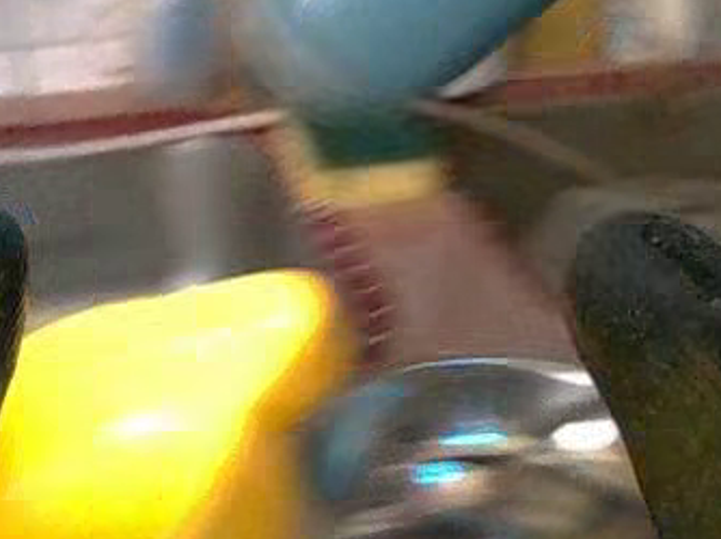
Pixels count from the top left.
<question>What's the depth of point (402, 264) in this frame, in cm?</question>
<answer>41.3 centimeters</answer>
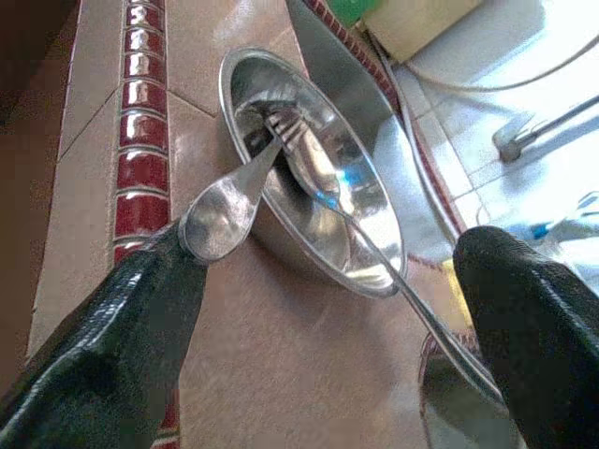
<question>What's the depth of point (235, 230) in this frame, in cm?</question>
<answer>9.9 centimeters</answer>
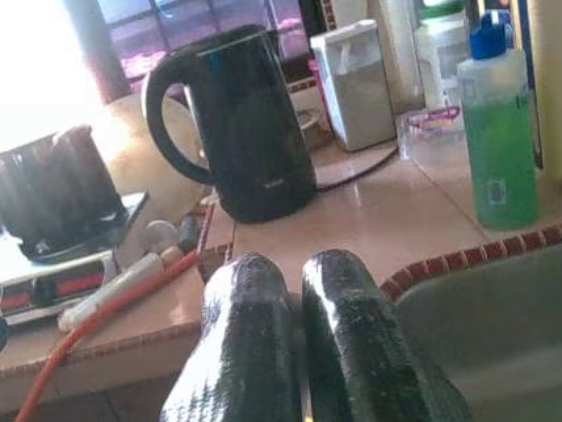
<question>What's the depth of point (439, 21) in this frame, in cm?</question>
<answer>79.7 centimeters</answer>
